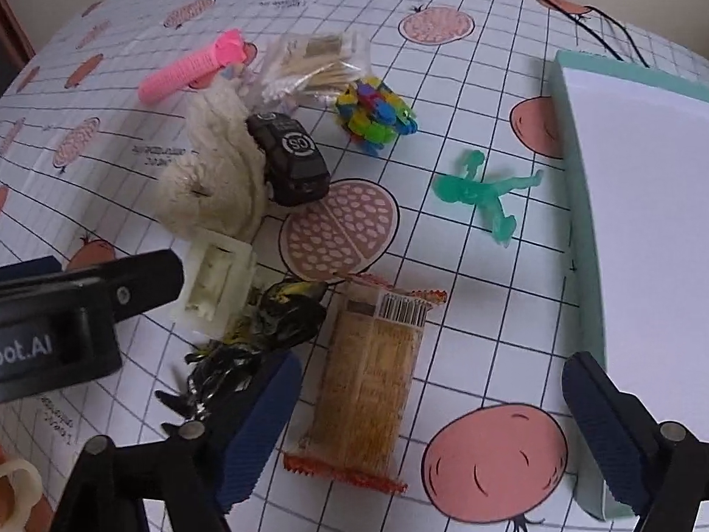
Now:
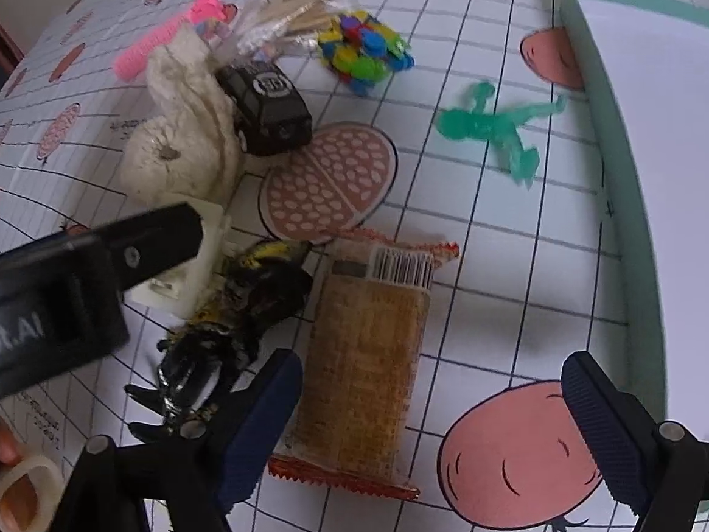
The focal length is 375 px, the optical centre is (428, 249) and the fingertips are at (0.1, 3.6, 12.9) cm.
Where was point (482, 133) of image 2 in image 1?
[471, 198]
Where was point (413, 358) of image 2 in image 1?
[407, 381]
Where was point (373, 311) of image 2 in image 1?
[378, 343]
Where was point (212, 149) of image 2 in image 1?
[245, 196]
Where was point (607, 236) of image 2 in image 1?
[569, 289]
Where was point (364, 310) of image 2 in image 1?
[371, 341]
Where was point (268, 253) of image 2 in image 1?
[294, 290]
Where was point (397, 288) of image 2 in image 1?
[397, 325]
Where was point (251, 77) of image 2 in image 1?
[279, 133]
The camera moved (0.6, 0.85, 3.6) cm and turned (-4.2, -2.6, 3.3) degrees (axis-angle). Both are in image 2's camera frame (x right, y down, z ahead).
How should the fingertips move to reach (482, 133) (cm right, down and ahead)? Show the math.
Same point in image 1: (471, 198)
Lens distortion: too large to triangulate
Depth by eye: about 15.7 cm
Right of the camera: about 2.4 cm
Down from the camera: about -5.1 cm
From the fingertips = (right, down, depth) - fingertips = (2.4, -5.1, 15.7) - (0.1, 3.6, 12.9) = (2.3, -8.7, 2.8) cm
Is that point where the fingertips would close? no
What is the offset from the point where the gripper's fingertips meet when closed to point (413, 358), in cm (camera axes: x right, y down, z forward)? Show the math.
Same point in image 1: (407, 381)
Lens distortion: small
Without the rotation = (407, 381) rotated by (4.2, 2.6, -3.3) degrees = (431, 351)
Disparity in x = 431 - 413 = 18 px
Pixels from centre = 431 - 428 = 3 px
Depth = (focal length * move right - pixels from centre * move ahead) / disparity = (375 * 0.6 - 3 * 3.6) / 18 = (225 - 10.8) / 18 = 214.2 / 18 = 11.9 cm
Right of the camera = (x - centre x) * depth / focal length = (413 - 428) * 11.9 / 375 = -0.5 cm
Down from the camera = (y - centre y) * depth / focal length = (358 - 249) * 11.9 / 375 = 3.5 cm
From the fingertips = (right, down, depth) - fingertips = (-0.5, 3.5, 11.9) - (0.1, 3.6, 12.9) = (-0.6, -0.1, -1.0) cm
Is that point where the fingertips would close? yes
